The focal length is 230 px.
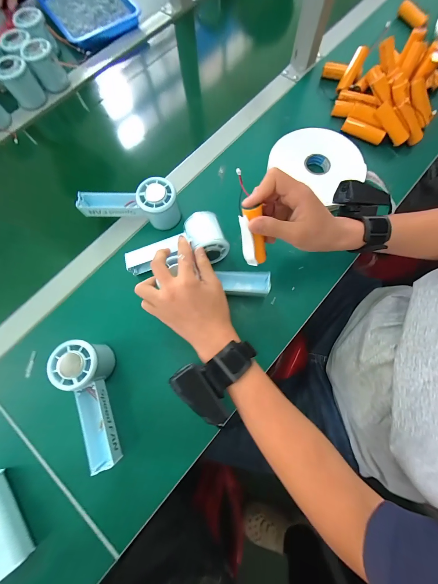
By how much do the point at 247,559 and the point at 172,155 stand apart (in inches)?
62.51

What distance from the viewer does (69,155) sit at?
0.933 metres

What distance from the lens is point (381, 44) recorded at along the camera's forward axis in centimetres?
41.0

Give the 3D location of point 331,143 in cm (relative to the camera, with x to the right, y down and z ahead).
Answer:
(19.1, -25.1, 38.4)

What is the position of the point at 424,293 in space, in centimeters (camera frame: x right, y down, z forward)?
(27.6, 0.2, 30.5)

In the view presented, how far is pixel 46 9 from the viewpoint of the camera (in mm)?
512

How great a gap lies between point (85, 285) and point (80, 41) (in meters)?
0.539

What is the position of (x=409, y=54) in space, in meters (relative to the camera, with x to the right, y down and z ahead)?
(0.330, -0.412, 0.394)

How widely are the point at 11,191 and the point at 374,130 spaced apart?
1.194 meters

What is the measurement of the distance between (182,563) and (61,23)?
3.569 ft

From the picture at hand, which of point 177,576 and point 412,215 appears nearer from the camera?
point 412,215

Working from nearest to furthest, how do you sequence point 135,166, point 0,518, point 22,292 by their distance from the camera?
point 0,518
point 22,292
point 135,166

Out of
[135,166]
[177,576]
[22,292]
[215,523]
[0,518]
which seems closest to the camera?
[0,518]

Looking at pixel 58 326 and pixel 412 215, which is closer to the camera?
pixel 412 215

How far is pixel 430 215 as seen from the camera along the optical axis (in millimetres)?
291

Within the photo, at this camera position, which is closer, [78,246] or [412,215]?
[412,215]

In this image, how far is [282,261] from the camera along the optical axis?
351 millimetres

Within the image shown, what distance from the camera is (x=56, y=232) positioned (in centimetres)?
104.7

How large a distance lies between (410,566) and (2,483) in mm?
428

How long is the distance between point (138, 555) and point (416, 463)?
444mm

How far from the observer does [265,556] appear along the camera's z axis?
745mm

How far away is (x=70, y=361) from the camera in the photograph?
0.882 feet

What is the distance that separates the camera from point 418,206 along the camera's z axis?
56.0 centimetres
